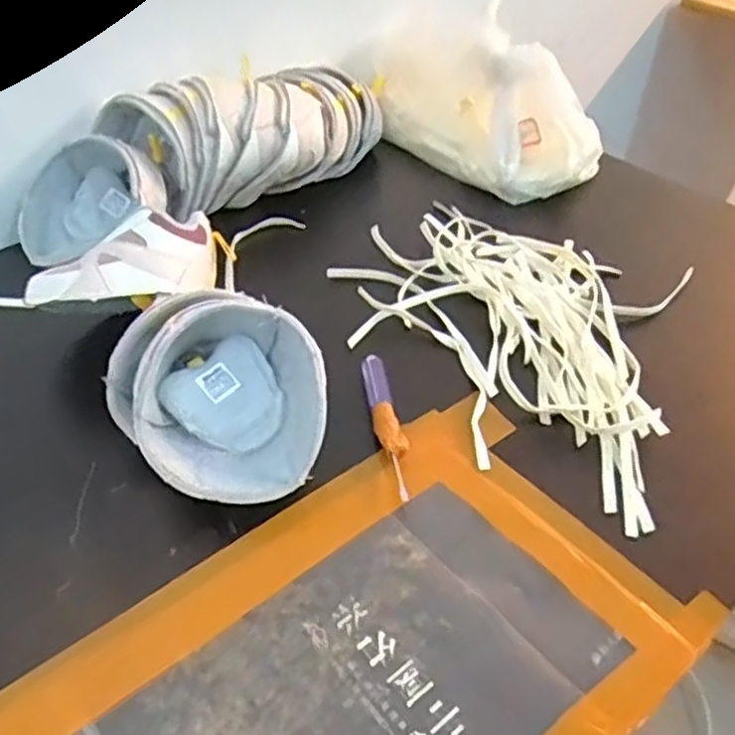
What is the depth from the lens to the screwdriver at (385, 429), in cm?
47.2
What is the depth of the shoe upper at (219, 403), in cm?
44.0
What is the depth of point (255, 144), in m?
0.63
